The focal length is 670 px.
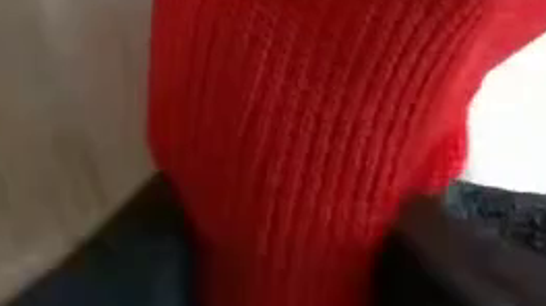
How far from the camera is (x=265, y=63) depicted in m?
0.076

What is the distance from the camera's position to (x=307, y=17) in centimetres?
7.4

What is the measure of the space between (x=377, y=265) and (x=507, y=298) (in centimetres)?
2.1

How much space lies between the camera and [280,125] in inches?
3.06

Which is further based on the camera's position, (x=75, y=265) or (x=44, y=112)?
(x=44, y=112)

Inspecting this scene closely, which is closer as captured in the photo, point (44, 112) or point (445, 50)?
point (445, 50)

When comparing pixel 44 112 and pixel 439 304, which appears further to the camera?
pixel 44 112

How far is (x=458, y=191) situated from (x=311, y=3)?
0.139 feet

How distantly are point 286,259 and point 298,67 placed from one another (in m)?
0.024

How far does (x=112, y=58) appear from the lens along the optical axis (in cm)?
10.2

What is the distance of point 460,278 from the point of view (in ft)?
0.233

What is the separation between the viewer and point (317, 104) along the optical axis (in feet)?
0.252

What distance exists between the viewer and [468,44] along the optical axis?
79mm

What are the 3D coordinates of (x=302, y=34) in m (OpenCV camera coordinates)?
(0.003, -0.013, 0.075)

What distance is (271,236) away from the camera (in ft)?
0.270

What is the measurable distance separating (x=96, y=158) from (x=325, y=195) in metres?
0.040

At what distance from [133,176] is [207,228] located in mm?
27

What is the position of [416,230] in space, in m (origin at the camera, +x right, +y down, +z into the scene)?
(0.017, 0.009, 0.082)

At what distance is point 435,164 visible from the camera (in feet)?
0.294

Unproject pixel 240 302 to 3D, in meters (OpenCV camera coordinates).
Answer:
(-0.004, 0.018, 0.086)
